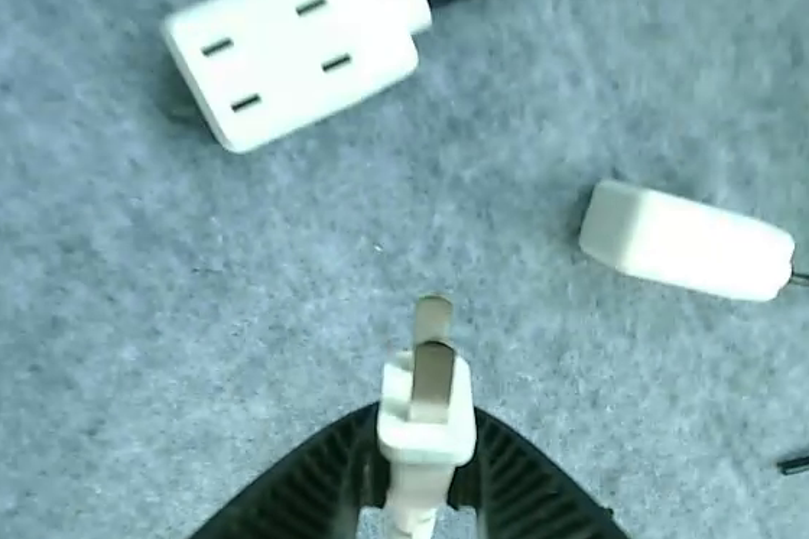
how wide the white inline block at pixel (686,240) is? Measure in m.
0.021
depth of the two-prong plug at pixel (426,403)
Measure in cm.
11.2
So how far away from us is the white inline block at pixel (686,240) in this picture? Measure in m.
0.158
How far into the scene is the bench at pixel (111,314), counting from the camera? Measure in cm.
15.6
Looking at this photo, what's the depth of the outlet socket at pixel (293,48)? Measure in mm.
135
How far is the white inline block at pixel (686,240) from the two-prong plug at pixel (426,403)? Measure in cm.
8.4
